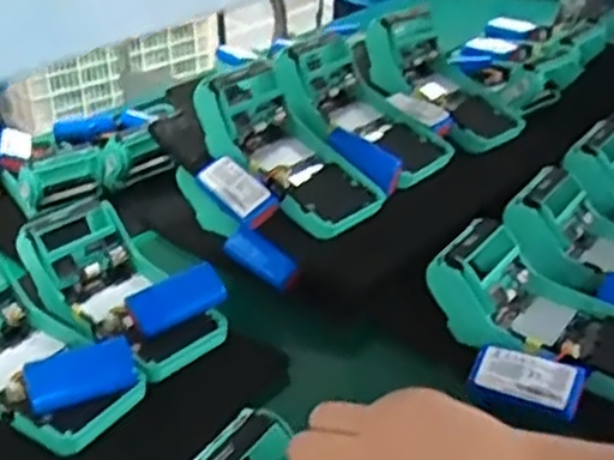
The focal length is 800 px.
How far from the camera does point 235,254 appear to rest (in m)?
0.64

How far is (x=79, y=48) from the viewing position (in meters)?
1.03

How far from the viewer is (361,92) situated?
2.496ft

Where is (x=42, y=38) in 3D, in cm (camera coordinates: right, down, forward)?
(-33.9, -24.6, 101.1)

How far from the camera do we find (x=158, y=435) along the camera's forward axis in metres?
0.52

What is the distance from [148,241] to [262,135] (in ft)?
0.47

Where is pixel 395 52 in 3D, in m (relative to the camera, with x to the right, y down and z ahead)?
(0.088, -0.178, 0.802)

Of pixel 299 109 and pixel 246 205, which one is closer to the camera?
pixel 246 205

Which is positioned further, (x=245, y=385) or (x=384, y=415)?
(x=245, y=385)

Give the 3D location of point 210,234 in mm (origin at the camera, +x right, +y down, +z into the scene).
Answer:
(-87, 4, 713)

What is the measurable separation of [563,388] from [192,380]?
0.789ft

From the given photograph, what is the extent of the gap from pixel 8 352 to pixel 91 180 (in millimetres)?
264

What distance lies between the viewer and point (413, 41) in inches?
32.07

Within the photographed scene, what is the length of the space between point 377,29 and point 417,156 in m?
0.15

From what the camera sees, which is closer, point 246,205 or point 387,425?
point 387,425

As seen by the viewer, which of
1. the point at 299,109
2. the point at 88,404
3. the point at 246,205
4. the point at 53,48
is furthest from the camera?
the point at 53,48

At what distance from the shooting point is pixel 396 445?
1.202 feet

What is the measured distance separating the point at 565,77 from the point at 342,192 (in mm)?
388

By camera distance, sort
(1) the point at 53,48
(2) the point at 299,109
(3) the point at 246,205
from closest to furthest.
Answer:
(3) the point at 246,205
(2) the point at 299,109
(1) the point at 53,48

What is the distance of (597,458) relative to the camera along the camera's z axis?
0.33 meters

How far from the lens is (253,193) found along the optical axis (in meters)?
0.62

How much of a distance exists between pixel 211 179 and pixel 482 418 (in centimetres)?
33.2

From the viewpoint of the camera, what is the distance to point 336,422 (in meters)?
0.39
